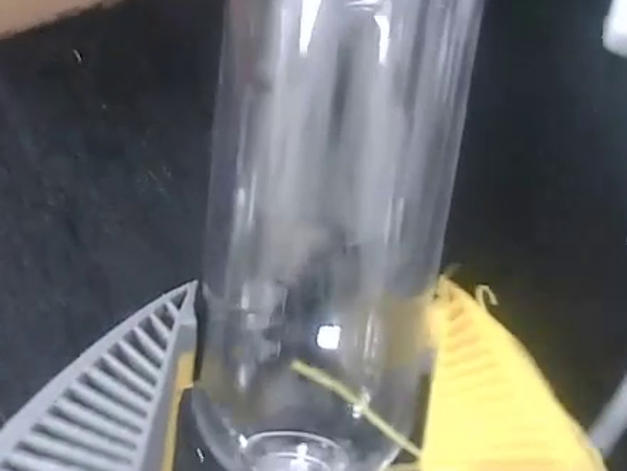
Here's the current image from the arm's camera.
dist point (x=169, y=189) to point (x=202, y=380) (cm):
4.8
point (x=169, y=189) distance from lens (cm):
14.6
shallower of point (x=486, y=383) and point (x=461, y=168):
point (x=486, y=383)
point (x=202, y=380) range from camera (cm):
11.7
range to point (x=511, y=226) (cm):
13.9
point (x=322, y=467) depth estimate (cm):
10.8
